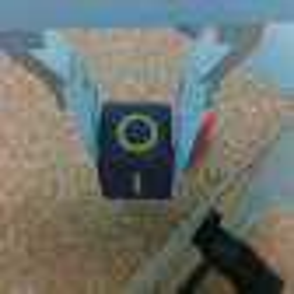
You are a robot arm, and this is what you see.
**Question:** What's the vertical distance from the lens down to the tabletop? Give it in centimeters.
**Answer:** About 22.1 cm.

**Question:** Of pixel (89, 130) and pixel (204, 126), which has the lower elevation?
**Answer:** Pixel (204, 126).

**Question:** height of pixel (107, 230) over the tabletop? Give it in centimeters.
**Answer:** About 0.0 cm.

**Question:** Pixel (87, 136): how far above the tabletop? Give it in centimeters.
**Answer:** About 9.0 cm.

